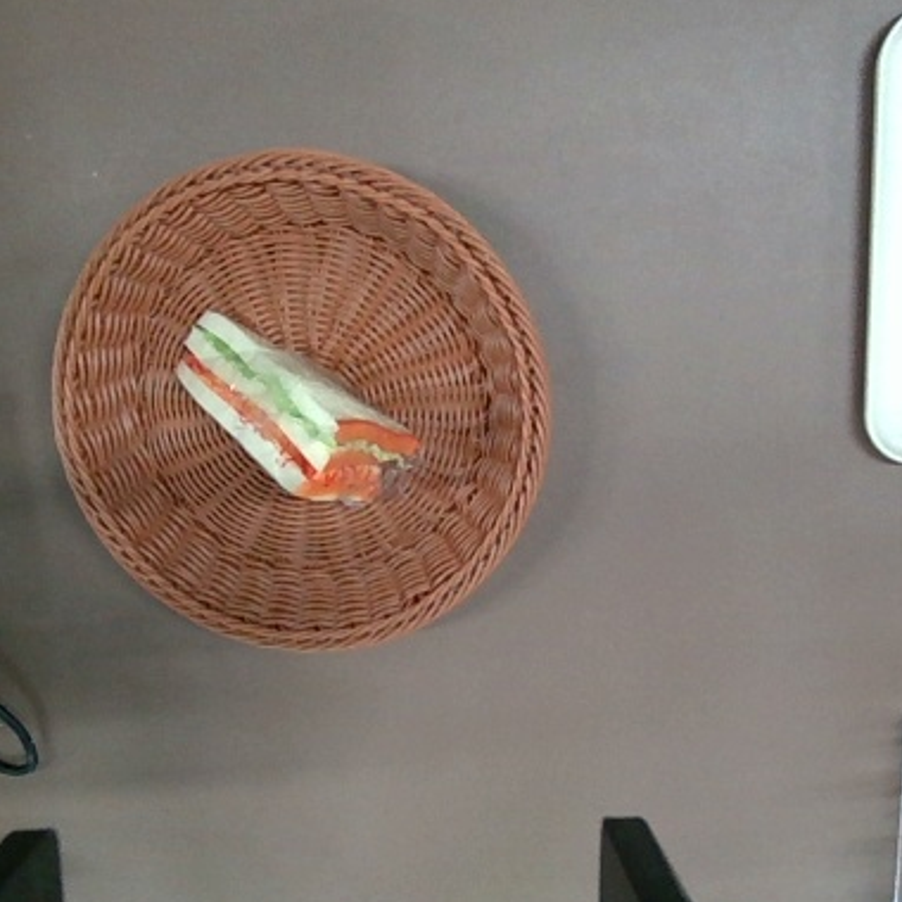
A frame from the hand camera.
Hey, can you tell me if the reddish-brown wicker basket at pixel (x=300, y=568) is wider than 20 inches? (yes/no) No.
Keeping the camera still, which direction would the reddish-brown wicker basket at pixel (x=300, y=568) have to move to be centred left-to-right in the image? Answer left or right. Right.
